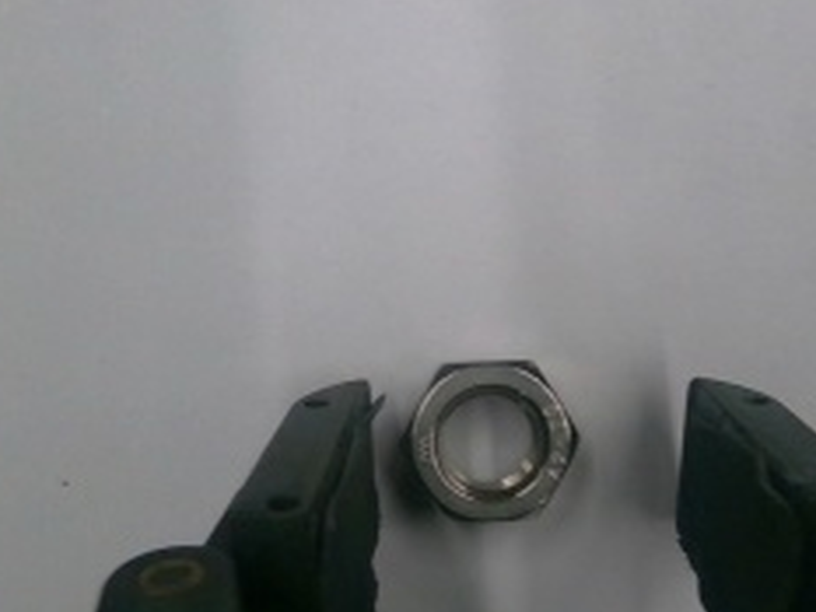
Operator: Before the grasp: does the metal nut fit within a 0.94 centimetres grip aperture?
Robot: no
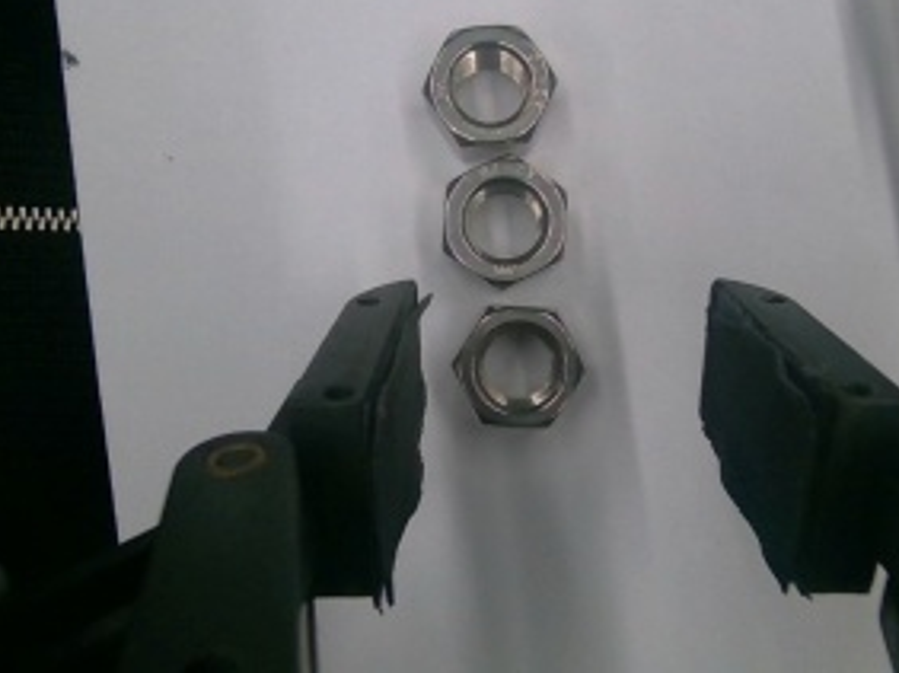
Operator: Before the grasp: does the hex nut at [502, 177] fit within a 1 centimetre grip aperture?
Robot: no
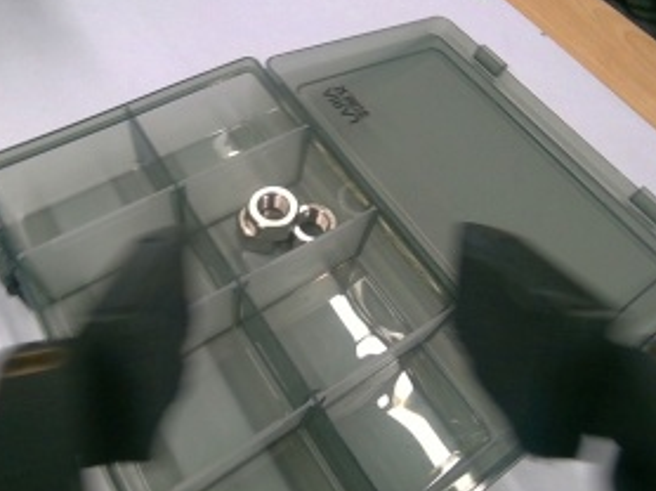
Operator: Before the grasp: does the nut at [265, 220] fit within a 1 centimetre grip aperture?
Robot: no
